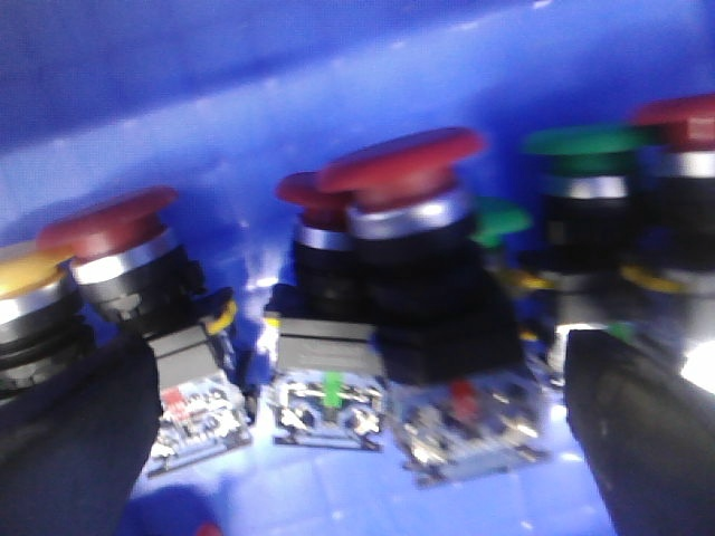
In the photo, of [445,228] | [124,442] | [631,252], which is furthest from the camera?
[631,252]

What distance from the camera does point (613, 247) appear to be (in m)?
0.150

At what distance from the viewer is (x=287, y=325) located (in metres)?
0.151

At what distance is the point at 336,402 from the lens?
160 millimetres

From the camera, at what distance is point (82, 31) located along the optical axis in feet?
0.544

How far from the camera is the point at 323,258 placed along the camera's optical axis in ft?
0.490

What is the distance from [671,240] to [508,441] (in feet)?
0.207

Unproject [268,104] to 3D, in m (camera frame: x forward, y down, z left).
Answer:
(0.170, -0.043, 0.028)

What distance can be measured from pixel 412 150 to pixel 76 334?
11.1cm

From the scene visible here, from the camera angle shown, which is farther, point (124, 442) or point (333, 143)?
point (333, 143)

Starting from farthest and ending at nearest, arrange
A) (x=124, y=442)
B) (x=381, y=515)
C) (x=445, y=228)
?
(x=381, y=515) > (x=445, y=228) > (x=124, y=442)

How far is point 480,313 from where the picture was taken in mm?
119

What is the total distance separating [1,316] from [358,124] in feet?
0.367

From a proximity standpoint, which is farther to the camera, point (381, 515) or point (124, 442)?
point (381, 515)

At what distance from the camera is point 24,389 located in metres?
0.154

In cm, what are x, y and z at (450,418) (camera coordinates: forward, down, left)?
(12.6, 4.0, -2.1)

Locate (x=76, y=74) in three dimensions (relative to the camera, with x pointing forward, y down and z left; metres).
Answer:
(0.168, -0.051, 0.086)

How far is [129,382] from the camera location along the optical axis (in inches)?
3.51

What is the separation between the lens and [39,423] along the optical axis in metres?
0.070

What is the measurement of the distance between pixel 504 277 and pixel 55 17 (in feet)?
0.502

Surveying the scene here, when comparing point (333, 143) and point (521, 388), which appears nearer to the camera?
point (521, 388)

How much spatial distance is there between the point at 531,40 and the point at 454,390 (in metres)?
0.110

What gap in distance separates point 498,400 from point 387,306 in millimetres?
33
